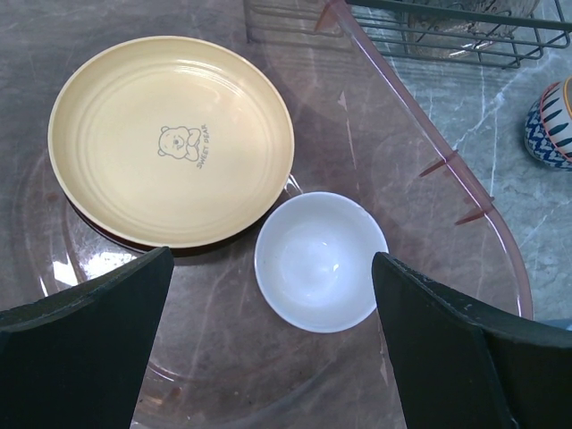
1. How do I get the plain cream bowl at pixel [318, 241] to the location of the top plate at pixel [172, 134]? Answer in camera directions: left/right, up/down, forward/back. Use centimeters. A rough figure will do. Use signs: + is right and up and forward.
-13, 10, -1
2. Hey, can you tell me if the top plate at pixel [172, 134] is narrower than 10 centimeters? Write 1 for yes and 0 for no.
0
